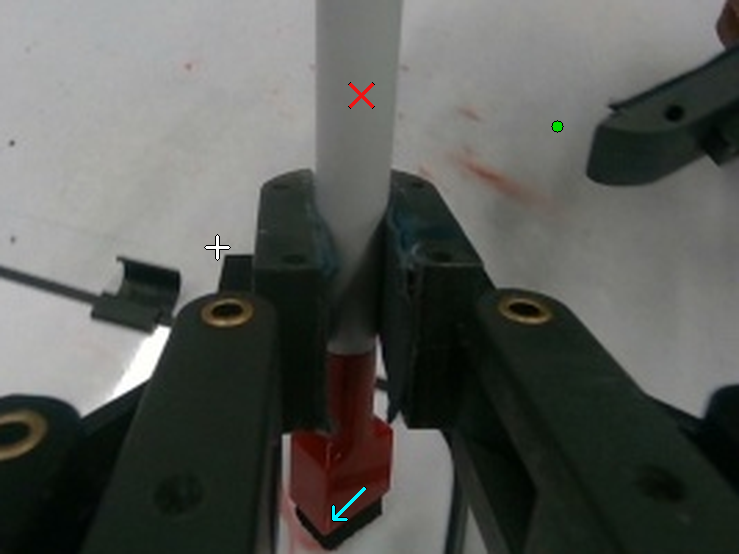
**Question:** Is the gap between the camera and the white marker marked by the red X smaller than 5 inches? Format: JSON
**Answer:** {"result": true}

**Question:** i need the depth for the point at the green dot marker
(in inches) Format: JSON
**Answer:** {"result_in": 8.6}

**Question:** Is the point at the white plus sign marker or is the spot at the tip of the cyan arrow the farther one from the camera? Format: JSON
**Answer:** {"result": "point at the white plus sign marker"}

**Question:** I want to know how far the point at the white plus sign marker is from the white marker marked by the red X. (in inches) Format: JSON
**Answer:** {"result_in": 4.1}

